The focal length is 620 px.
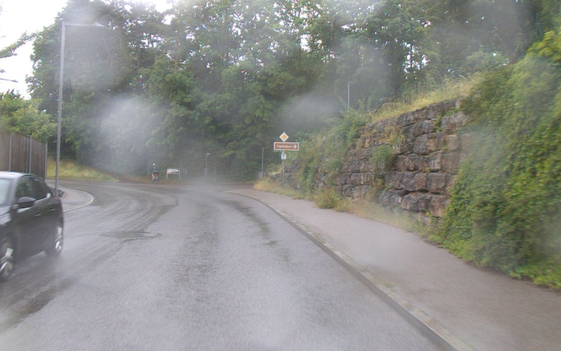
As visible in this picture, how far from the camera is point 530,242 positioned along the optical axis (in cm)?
848

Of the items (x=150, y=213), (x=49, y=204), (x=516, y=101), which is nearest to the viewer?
(x=49, y=204)

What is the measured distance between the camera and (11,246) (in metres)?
8.35

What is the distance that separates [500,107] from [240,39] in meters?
47.6

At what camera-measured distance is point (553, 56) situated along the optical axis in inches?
385

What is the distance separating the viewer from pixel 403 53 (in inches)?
1893

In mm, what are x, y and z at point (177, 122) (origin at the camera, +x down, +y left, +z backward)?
(-5196, 10577, -63350)

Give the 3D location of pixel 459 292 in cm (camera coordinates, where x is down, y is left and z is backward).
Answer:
(130, -209, -737)

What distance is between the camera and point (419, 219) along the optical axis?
46.8 ft

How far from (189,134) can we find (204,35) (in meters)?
8.95

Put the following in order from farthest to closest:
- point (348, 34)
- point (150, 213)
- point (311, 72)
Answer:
point (311, 72), point (348, 34), point (150, 213)

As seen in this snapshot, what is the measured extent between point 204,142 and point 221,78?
7437 millimetres

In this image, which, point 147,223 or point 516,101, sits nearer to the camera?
point 516,101

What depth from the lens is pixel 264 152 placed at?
2171 inches

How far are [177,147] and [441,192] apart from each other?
148 ft

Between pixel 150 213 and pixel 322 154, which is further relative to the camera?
pixel 322 154

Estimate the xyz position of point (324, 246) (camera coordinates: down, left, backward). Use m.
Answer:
(1.35, -0.87, -12.45)

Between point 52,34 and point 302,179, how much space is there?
2093 inches

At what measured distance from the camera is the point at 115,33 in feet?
218

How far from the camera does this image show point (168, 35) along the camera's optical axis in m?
68.0

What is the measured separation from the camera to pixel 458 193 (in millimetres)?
12538

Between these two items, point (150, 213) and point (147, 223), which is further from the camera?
point (150, 213)

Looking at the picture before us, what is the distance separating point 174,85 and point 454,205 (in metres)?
48.4
